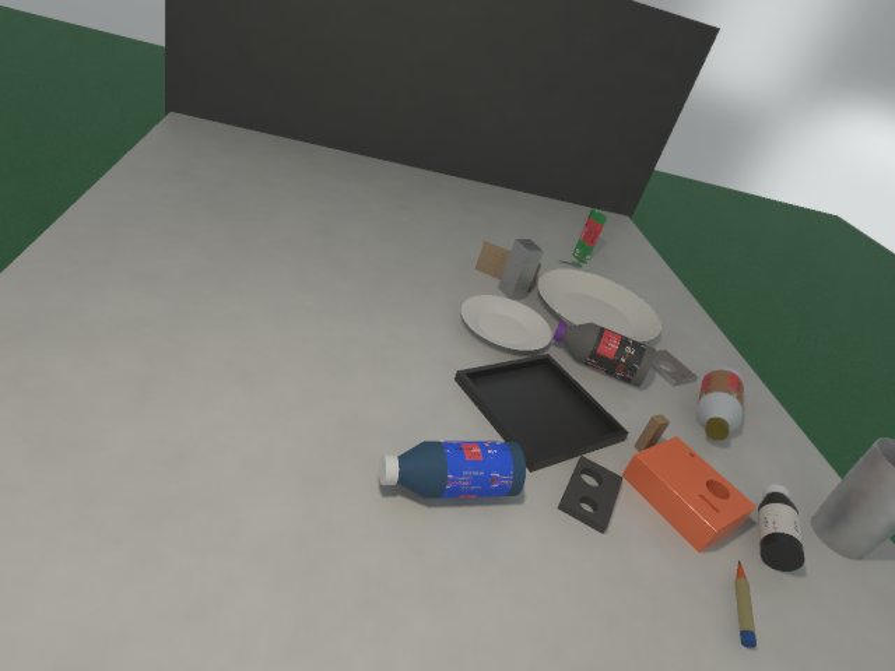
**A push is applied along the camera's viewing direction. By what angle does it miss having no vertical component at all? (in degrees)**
~33°

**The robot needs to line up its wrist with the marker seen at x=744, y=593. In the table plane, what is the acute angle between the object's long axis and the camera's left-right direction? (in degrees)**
~71°

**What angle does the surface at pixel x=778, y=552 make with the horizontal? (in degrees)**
~90°

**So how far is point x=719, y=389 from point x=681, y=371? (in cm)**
~11 cm

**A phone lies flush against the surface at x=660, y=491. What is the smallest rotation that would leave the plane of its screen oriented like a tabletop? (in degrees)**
~89°

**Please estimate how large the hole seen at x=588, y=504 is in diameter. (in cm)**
~2 cm

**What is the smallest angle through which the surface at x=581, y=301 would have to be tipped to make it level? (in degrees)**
~1°

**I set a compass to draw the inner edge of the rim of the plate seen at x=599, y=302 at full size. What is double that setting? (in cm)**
~22 cm

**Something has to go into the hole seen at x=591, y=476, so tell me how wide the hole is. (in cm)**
~3 cm

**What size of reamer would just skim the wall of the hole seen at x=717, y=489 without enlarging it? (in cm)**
~3 cm

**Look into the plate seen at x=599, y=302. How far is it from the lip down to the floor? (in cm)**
~3 cm

